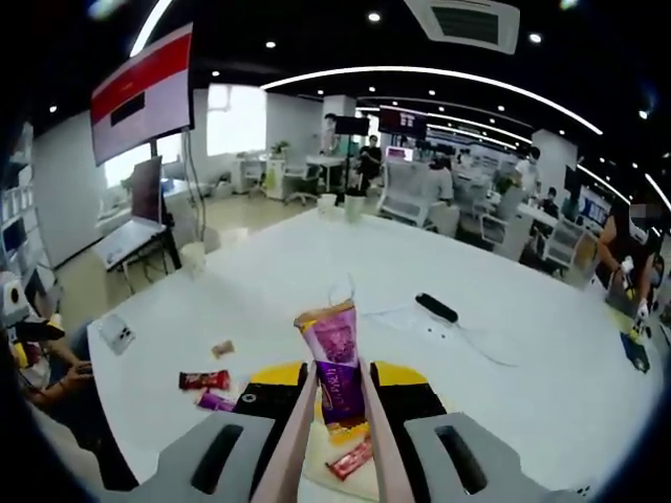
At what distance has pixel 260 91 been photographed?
4.069m

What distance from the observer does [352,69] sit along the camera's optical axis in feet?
9.738

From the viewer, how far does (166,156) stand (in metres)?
2.975

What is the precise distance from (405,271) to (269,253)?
0.420 metres

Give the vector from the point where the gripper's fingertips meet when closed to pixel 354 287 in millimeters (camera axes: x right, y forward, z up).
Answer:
(28, 427, -16)

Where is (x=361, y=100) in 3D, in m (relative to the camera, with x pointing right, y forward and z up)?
(0.656, 5.360, 4.751)

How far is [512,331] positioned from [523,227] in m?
2.258

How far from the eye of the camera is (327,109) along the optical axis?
525.2cm

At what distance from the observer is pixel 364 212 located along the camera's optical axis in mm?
3451

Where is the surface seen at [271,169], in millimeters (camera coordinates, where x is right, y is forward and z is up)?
(-1230, 3649, 1629)

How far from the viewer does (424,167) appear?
1664mm

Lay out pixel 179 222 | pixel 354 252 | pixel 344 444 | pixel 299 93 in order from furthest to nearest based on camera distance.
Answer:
1. pixel 299 93
2. pixel 179 222
3. pixel 354 252
4. pixel 344 444

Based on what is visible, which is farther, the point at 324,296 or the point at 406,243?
the point at 406,243

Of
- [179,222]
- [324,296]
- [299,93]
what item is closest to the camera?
[324,296]

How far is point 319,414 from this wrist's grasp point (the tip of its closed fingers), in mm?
210

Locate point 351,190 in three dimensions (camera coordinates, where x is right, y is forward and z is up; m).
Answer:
(0.051, 0.878, 0.283)

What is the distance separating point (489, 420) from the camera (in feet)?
0.773

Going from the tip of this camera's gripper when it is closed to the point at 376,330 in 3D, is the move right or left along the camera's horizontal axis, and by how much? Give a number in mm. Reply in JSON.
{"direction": "right", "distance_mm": 66}

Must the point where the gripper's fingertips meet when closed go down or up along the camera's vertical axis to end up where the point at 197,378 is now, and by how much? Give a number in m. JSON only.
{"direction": "down", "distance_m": 0.146}

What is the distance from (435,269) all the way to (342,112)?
6.035 meters

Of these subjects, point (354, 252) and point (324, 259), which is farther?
point (354, 252)

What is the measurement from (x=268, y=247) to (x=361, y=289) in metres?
0.349

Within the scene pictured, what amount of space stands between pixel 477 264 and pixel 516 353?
16.20 inches

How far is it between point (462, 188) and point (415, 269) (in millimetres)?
2144

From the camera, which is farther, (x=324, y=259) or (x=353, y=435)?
(x=324, y=259)

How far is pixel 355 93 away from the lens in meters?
4.950

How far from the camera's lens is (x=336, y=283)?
56.7 centimetres
